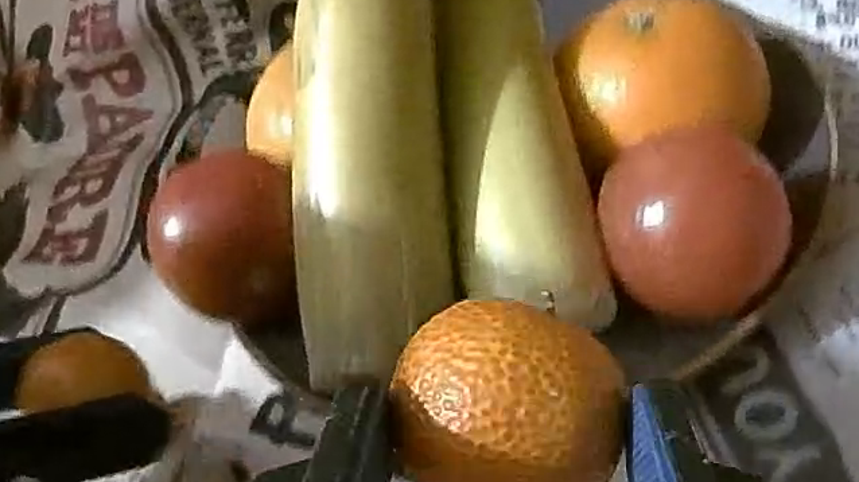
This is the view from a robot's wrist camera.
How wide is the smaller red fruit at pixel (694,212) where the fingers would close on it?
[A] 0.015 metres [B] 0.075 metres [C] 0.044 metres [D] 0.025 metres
[C] 0.044 metres
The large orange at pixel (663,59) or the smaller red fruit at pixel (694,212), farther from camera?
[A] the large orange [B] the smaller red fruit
[A] the large orange
